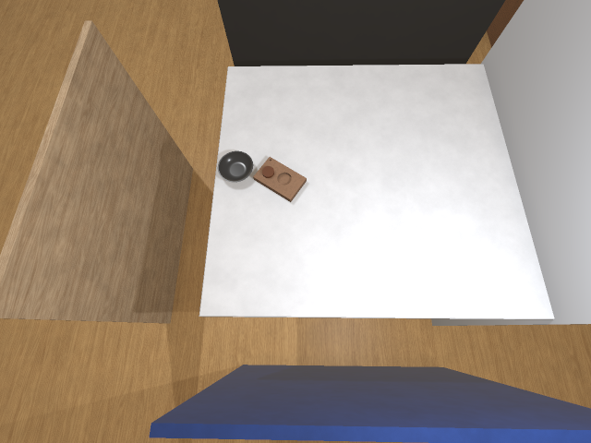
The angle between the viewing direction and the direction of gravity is 20 degrees.
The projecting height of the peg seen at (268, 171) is 0.7 cm.
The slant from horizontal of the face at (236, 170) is 0 degrees.
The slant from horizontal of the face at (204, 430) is 0 degrees.
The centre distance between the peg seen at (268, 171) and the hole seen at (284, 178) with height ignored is 4.5 cm.
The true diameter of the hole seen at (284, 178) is 3.7 cm.
